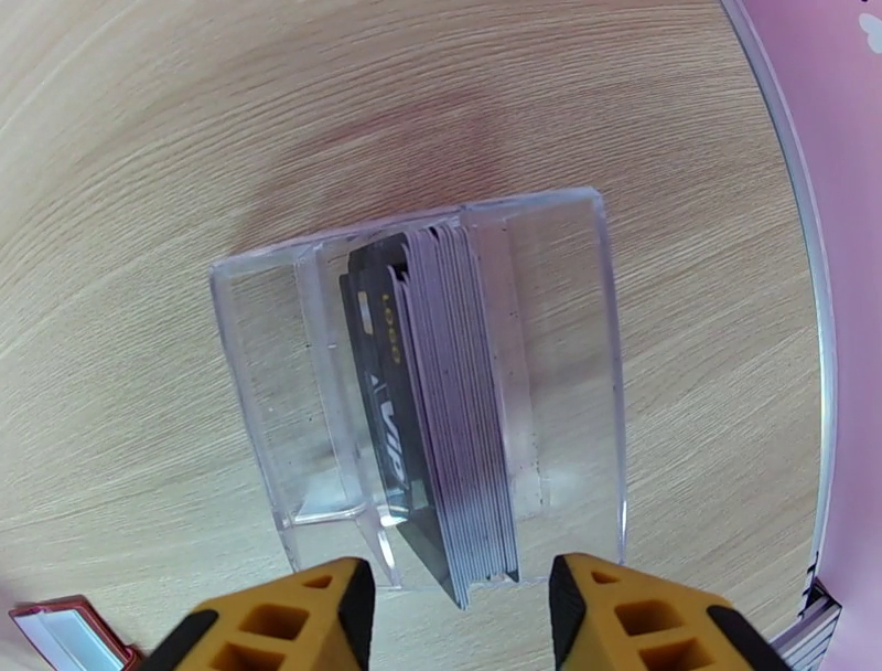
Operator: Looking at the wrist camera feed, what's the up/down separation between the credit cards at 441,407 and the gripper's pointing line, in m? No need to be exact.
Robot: Up: 0.03 meters.
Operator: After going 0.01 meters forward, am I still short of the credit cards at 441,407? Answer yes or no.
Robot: Yes.
